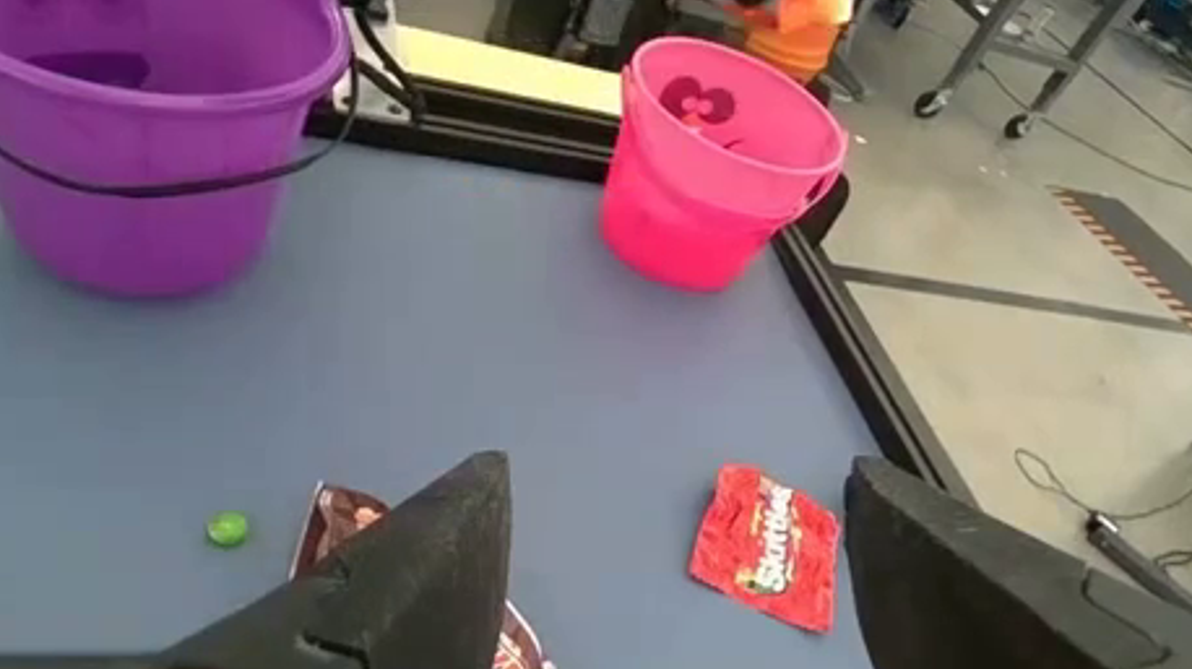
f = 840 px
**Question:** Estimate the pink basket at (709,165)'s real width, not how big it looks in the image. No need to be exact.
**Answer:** Maybe 14 cm.

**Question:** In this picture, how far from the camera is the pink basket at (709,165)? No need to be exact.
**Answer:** About 48 cm from the camera.

